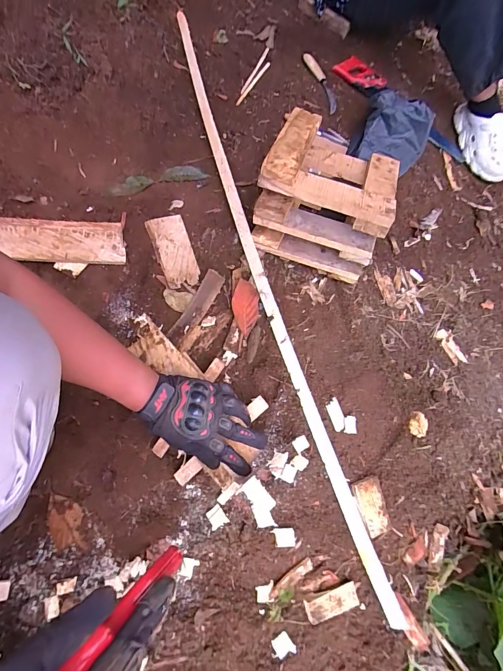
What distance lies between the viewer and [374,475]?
635mm

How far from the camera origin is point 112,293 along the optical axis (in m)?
0.690

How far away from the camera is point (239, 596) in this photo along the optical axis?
0.539 m

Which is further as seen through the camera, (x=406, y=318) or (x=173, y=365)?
(x=406, y=318)

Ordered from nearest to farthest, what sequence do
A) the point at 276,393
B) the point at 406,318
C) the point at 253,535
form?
1. the point at 253,535
2. the point at 276,393
3. the point at 406,318

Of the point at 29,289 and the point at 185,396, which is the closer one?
the point at 29,289

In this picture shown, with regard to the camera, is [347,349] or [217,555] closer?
[217,555]

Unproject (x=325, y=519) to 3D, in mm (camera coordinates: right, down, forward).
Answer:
(126, 313, 605)

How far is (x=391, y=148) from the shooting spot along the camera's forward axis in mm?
852

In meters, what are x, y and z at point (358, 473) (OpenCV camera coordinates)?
(0.192, 0.248, 0.637)

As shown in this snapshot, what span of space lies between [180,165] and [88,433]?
0.602m

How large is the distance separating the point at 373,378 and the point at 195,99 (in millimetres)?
788

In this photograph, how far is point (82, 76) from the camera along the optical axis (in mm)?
783

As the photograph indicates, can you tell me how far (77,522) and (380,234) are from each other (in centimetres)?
69.1

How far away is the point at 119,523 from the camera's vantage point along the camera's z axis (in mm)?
558

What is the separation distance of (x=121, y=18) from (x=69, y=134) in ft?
1.152

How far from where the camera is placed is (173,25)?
92.1cm

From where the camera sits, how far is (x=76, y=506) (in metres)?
0.560

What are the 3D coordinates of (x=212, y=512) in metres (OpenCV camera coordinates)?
(-0.064, 0.289, 0.580)

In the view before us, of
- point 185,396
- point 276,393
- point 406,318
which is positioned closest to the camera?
point 185,396

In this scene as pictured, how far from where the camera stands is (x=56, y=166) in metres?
0.741

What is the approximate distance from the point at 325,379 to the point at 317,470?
0.548ft

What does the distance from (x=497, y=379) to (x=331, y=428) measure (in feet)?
1.731
